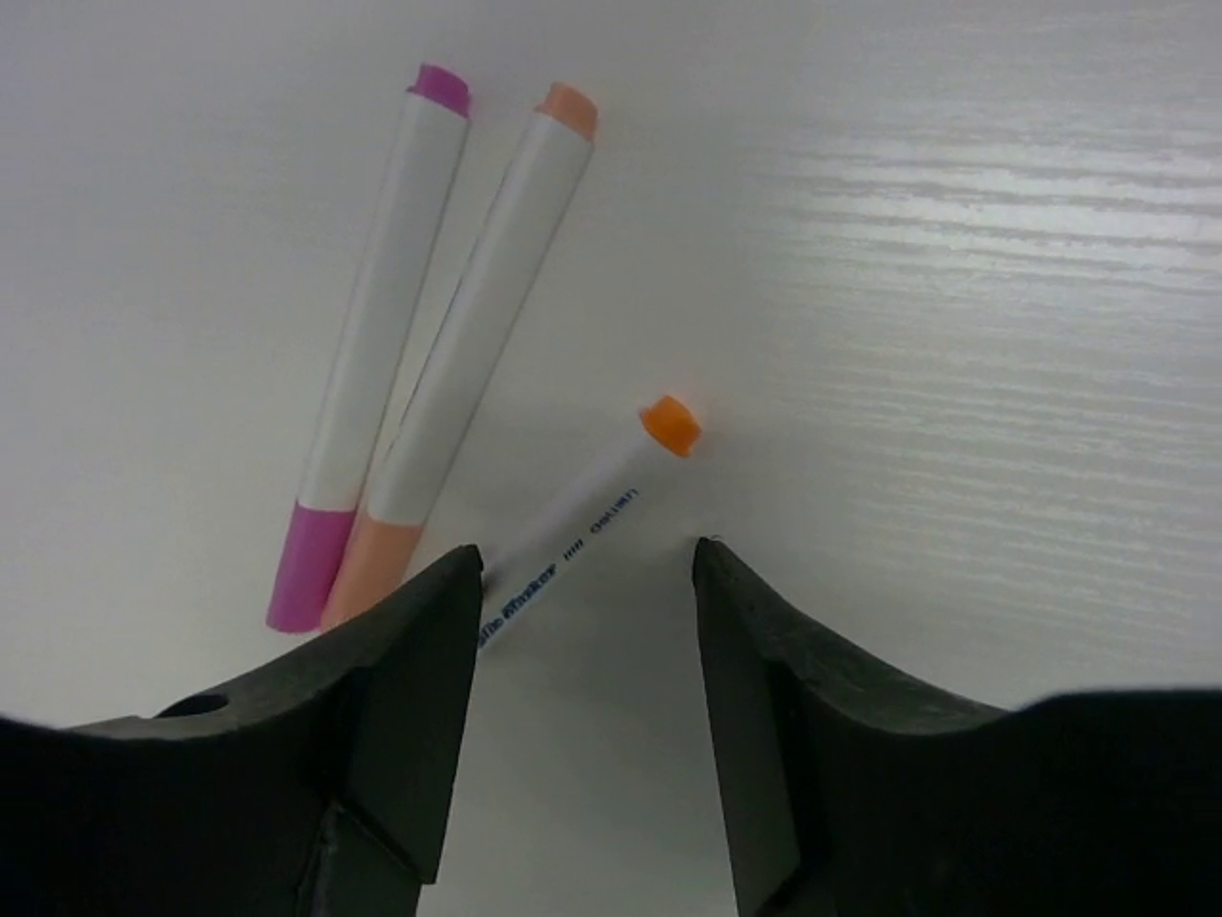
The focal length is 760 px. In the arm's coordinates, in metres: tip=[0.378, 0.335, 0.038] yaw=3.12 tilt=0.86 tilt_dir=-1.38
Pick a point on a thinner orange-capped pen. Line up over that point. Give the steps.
Thinner orange-capped pen: at (583, 512)
Going straight down, the gripper lands at: (591, 559)
Offset right in the image ≈ 0.000 m
Offset up in the image ≈ 0.009 m
Image right, in the arm's axes = (cos(yaw), sin(yaw)) = (cos(3.12), sin(3.12)) = (-1.000, 0.022)
Image up, in the arm's axes = (-sin(yaw), cos(yaw)) = (-0.022, -1.000)
Move = offset right × image right + offset up × image up = 0.000 × (-1.000, 0.022) + 0.009 × (-0.022, -1.000) = (0.000, -0.009) m
Target = tip + move = (0.378, 0.335) + (0.000, -0.009) = (0.378, 0.326) m
Length of the move = √(0.000² + (-0.009)²) = 0.009 m
Already lined up (within 0.02 m)? 0.009 < 0.02, so yes
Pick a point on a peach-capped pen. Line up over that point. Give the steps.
Peach-capped pen: at (468, 344)
Going straight down, the gripper lands at: (591, 559)
Offset right in the image ≈ -0.021 m
Offset up in the image ≈ 0.043 m
Image right, in the arm's axes = (cos(yaw), sin(yaw)) = (cos(3.12), sin(3.12)) = (-1.000, 0.022)
Image up, in the arm's axes = (-sin(yaw), cos(yaw)) = (-0.022, -1.000)
Move = offset right × image right + offset up × image up = -0.021 × (-1.000, 0.022) + 0.043 × (-0.022, -1.000) = (0.020, -0.043) m
Target = tip + move = (0.378, 0.335) + (0.020, -0.043) = (0.398, 0.292) m
Length of the move = √(0.020² + (-0.043)²) = 0.047 m
Already lined up (within 0.02 m)? 0.047 ≥ 0.02, so no
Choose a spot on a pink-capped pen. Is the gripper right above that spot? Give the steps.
Pink-capped pen: at (373, 363)
Going straight down, the gripper lands at: (591, 559)
Offset right in the image ≈ -0.043 m
Offset up in the image ≈ 0.040 m
Image right, in the arm's axes = (cos(yaw), sin(yaw)) = (cos(3.12), sin(3.12)) = (-1.000, 0.022)
Image up, in the arm's axes = (-sin(yaw), cos(yaw)) = (-0.022, -1.000)
Move = offset right × image right + offset up × image up = -0.043 × (-1.000, 0.022) + 0.040 × (-0.022, -1.000) = (0.042, -0.041) m
Target = tip + move = (0.378, 0.335) + (0.042, -0.041) = (0.420, 0.294) m
Length of the move = √(0.042² + (-0.041)²) = 0.059 m
Lined up (within 0.02 m)? 0.059 ≥ 0.02, so no
